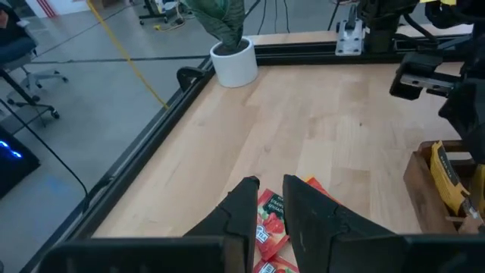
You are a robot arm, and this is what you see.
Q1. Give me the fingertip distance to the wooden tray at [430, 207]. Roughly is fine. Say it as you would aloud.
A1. Two hundred twenty-five millimetres.

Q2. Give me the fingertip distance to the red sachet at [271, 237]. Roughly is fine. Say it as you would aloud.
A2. One hundred eighty-six millimetres.

